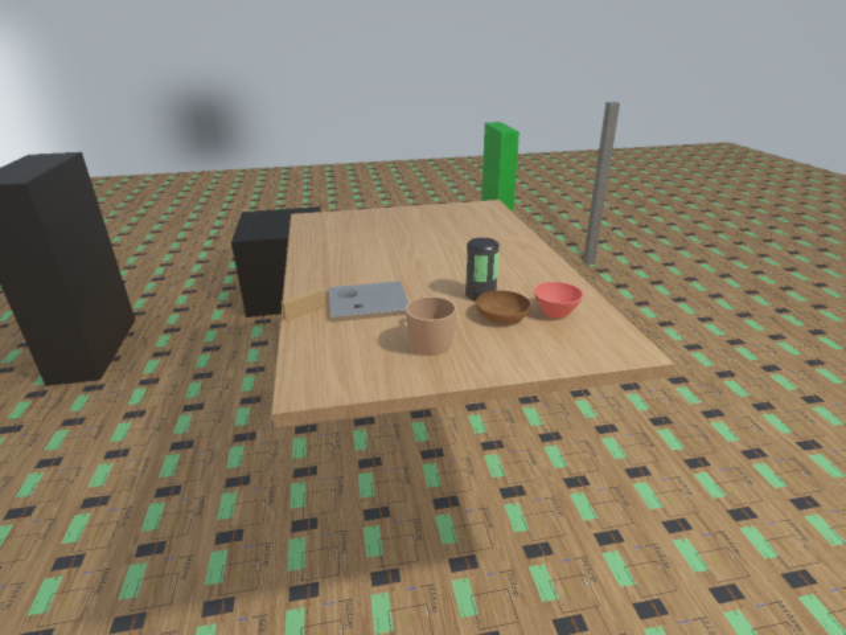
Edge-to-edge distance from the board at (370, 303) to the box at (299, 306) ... 1.0 centimetres
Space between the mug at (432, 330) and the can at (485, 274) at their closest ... 13.3 centimetres
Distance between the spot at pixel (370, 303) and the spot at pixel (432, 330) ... 22.8 centimetres
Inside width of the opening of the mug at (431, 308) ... 8.3 centimetres
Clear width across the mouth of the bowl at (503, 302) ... 10.3 centimetres
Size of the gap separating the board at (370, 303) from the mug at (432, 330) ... 4.6 centimetres
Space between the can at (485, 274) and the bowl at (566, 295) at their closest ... 8.4 centimetres
